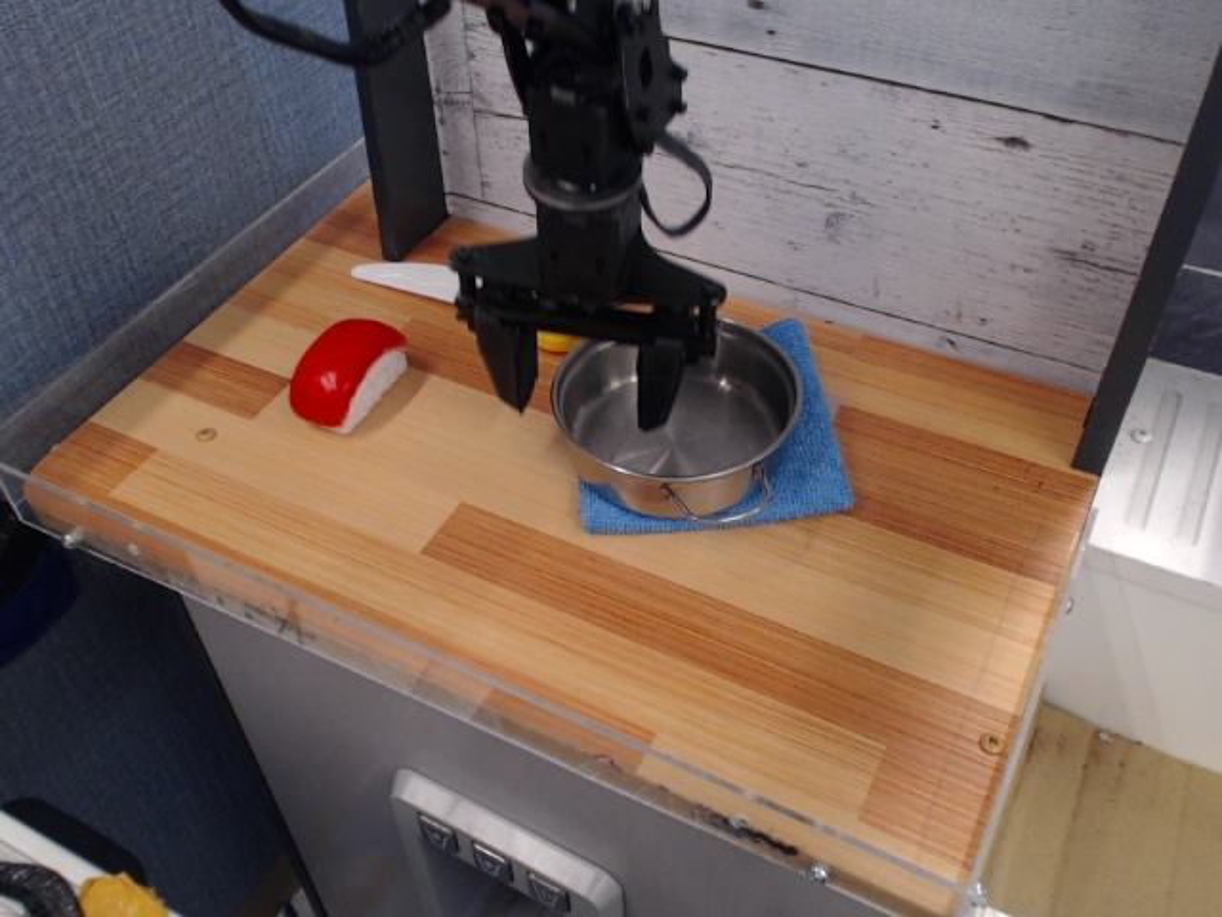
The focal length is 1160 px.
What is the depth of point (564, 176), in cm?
37.9
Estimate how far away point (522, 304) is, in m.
0.438
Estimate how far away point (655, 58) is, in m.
0.354
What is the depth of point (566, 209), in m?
0.377
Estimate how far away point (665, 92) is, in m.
0.370
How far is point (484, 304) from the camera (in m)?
0.432
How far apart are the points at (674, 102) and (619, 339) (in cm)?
9.3
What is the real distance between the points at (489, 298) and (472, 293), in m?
0.009
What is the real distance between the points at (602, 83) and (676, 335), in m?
0.098
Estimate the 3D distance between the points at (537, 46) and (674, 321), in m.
0.107
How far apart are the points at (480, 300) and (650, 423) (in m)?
0.081
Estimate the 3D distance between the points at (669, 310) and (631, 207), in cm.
4.0
